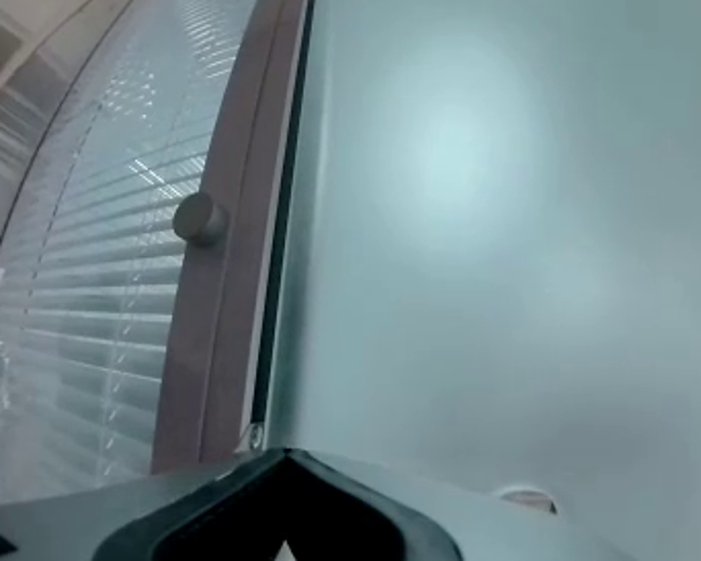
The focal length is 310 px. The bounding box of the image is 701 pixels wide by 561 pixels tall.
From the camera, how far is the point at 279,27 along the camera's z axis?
225 mm

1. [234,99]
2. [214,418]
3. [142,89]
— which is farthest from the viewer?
[142,89]

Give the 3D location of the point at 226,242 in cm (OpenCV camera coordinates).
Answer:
(-7.0, -2.2, 16.6)

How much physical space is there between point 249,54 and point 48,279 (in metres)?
0.299

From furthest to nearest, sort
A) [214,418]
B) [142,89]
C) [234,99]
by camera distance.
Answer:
[142,89], [234,99], [214,418]

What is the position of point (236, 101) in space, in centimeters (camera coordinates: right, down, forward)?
(-8.0, -13.5, 20.2)

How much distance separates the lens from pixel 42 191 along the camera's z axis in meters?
0.280

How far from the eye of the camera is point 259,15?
0.241 m

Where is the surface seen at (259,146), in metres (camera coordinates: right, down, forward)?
(-0.056, -0.087, 0.183)

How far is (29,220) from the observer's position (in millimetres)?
269

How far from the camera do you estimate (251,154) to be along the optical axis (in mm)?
182

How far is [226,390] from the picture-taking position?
14.1cm

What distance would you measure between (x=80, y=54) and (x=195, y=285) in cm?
67.9

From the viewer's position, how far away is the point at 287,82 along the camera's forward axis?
7.79 inches

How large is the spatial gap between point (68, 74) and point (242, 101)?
1.809ft

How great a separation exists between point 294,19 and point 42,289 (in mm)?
366

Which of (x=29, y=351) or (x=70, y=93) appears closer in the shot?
(x=29, y=351)

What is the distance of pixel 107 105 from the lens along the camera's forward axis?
29.8 cm

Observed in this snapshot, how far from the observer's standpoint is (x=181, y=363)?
0.490 ft

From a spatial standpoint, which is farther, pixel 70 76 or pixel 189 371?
pixel 70 76

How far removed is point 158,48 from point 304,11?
0.766ft

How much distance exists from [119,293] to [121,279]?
0.012 metres

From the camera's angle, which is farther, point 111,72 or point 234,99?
point 111,72
